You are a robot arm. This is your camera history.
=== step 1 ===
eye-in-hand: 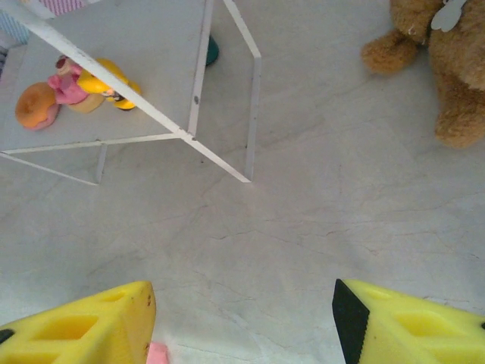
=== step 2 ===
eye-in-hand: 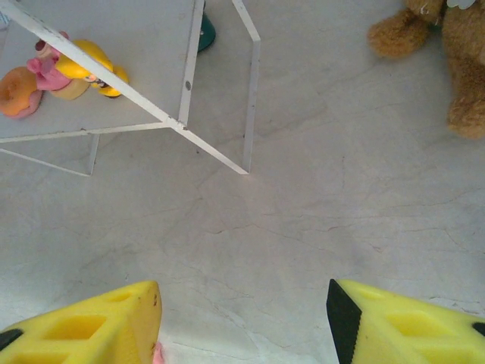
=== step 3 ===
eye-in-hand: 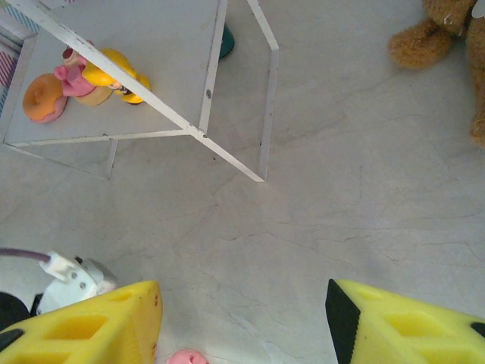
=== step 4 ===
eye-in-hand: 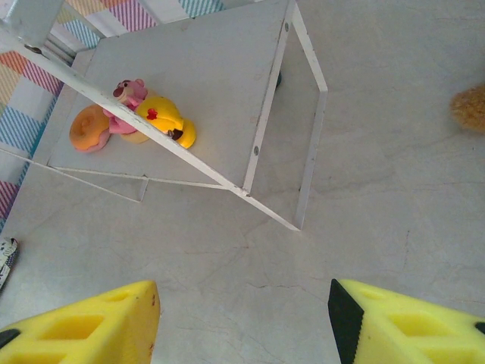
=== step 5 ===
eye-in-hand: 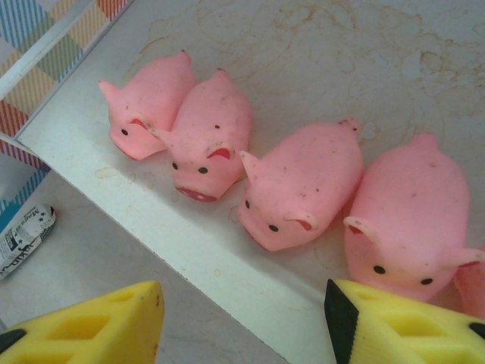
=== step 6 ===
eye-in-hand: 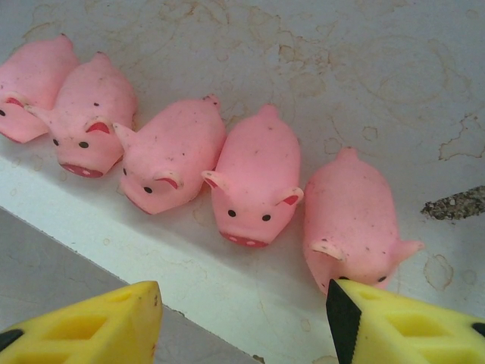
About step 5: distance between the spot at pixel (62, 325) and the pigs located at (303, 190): 7.0 cm
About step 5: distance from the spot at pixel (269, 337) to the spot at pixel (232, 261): 2.9 cm
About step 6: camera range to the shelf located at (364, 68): 13.9 cm
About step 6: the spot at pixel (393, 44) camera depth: 14.3 cm
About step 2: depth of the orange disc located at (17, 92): 31.3 cm
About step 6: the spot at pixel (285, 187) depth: 9.6 cm
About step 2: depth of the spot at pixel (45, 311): 46.7 cm
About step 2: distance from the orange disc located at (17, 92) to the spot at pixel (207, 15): 30.6 cm
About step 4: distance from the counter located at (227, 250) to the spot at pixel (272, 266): 6.8 cm
